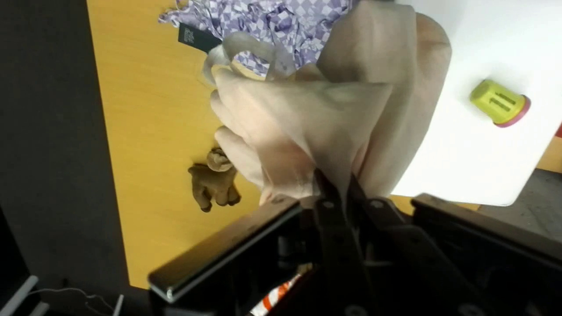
Operator: Can you measure the shirt at x=302, y=118 to the container at x=496, y=101 (millimeters)?
Robot: ~394 mm
Operator: Distance of the shirt at x=302, y=118 from the lens (millimeters)?
Robot: ~169 mm
Operator: what depth is the container at x=496, y=101 at
[millimeters]
Robot: ~438 mm
Operator: Is the point at x=305, y=49 or is the point at x=145, y=208 the farther one from the camera?
Robot: The point at x=145, y=208
Operator: Give me the range from the camera to the point at x=304, y=263. [millimeters]
Robot: ~128 mm
